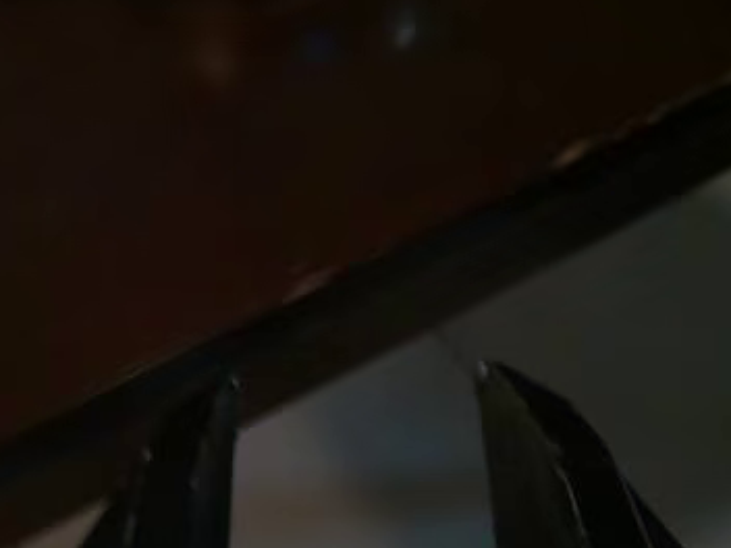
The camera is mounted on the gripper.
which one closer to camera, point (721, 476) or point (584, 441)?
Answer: Point (584, 441).
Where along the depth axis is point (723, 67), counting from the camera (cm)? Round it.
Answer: Roughly 25 cm.
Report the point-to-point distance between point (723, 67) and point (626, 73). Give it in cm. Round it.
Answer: Roughly 3 cm.
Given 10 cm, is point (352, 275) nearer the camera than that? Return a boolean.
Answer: False
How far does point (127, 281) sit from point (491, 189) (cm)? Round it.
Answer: Roughly 10 cm.
